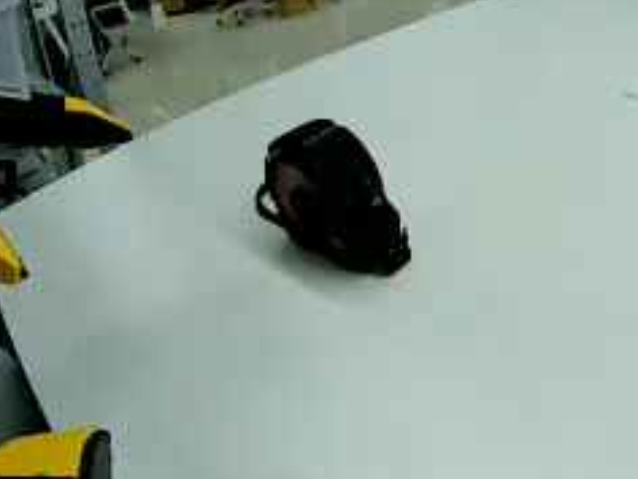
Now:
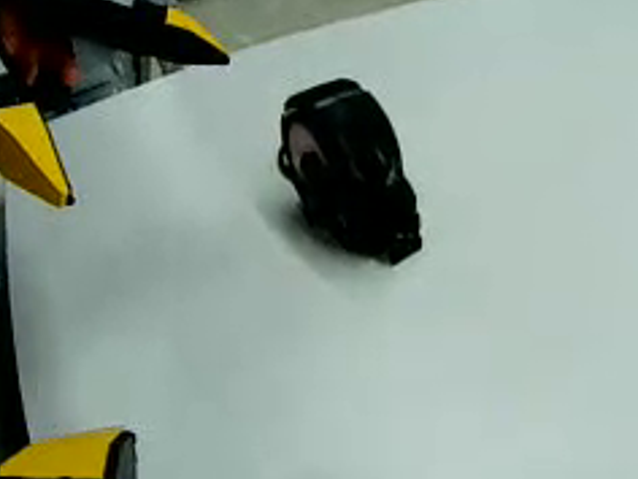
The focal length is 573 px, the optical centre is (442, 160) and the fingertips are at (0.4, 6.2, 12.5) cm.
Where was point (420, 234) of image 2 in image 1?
[408, 247]
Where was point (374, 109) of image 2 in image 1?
[352, 141]
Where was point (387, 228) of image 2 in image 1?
[380, 245]
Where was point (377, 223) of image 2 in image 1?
[370, 242]
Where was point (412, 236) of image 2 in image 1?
[402, 249]
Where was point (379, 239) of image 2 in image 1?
[374, 256]
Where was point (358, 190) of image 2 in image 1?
[350, 213]
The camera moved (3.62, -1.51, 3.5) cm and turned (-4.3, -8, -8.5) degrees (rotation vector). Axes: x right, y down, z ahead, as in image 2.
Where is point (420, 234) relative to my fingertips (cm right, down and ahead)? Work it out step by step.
Match in image 1: (408, 247)
Lens distortion: small
Without the rotation = (408, 247) rotated by (4.3, 8, 8.5) degrees = (479, 204)
Shift in x = 479 - 420 = 59 px
Pixels from centre = 479 - 442 = 37 px
Depth = (focal length × move right - pixels from centre × move ahead) / shift = (573 × 3.62 - 37 × 3.5) / 59 = (2074.26 - 129.5) / 59 = 1944.76 / 59 = 33.0 cm
Right of the camera = (x - centre x) × depth / focal length = (420 - 442) × 33.0 / 573 = -1.3 cm
Down from the camera = (y - centre y) × depth / focal length = (234 - 160) × 33.0 / 573 = 4.3 cm
Offset = (right, down, depth) - fingertips = (-1.3, 4.3, 33.0) - (0.4, 6.2, 12.5) = (-1.7, -1.9, 20.5) cm
Would closing now pinch that exact spot? no
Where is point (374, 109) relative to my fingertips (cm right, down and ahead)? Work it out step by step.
Match in image 1: (352, 141)
Lens distortion: small
Without the rotation = (352, 141) rotated by (4.3, 8, 8.5) degrees = (439, 91)
Shift in x = 439 - 374 = 65 px
Pixels from centre = 439 - 442 = -3 px
Depth = (focal length × move right - pixels from centre × move ahead) / shift = (573 × 3.62 - (-3) × 3.5) / 65 = (2074.26 - (-10.5)) / 65 = 2084.76 / 65 = 32.1 cm
Right of the camera = (x - centre x) × depth / focal length = (374 - 442) × 32.1 / 573 = -3.8 cm
Down from the camera = (y - centre y) × depth / focal length = (109 - 160) × 32.1 / 573 = -2.9 cm
Offset = (right, down, depth) - fingertips = (-3.8, -2.9, 32.1) - (0.4, 6.2, 12.5) = (-4.2, -9.1, 19.6) cm
Would closing now pinch that exact spot? no
